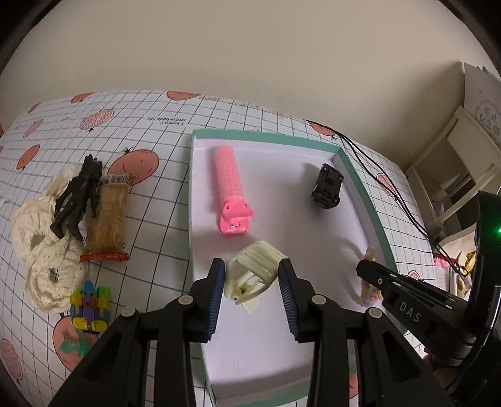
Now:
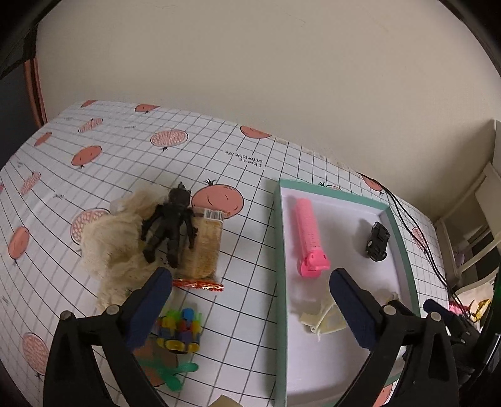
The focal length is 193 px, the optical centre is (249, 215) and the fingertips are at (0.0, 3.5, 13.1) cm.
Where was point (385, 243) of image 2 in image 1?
[338, 186]
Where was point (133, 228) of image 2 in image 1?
[47, 208]
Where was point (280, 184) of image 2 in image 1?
[194, 135]
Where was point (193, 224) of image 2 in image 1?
[98, 192]
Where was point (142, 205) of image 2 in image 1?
[59, 186]
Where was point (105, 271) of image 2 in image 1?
[28, 255]
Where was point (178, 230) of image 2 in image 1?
[85, 202]
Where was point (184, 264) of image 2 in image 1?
[91, 235]
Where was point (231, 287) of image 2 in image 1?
[142, 255]
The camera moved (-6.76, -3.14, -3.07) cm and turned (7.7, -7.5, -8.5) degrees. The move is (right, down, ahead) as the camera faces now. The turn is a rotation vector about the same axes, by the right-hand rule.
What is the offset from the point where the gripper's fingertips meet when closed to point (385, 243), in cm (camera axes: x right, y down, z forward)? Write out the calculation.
In image 1: (338, 186)
Lens distortion: too large to triangulate
Estimated depth ≈ 24.4 cm
Right of the camera ≈ 21.2 cm
Down from the camera ≈ 4.3 cm
Offset = (right, down, depth) - fingertips = (21.2, 4.3, 24.4) - (0.0, 3.5, 13.1) = (21.2, 0.8, 11.3) cm
Between the fingers? no
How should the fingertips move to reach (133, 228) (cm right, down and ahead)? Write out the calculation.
In image 1: (47, 208)
Lens distortion: too large to triangulate
Estimated depth ≈ 16.6 cm
Right of the camera ≈ -11.5 cm
Down from the camera ≈ 1.2 cm
Offset = (right, down, depth) - fingertips = (-11.5, 1.2, 16.6) - (0.0, 3.5, 13.1) = (-11.5, -2.3, 3.5) cm
Between the fingers? no
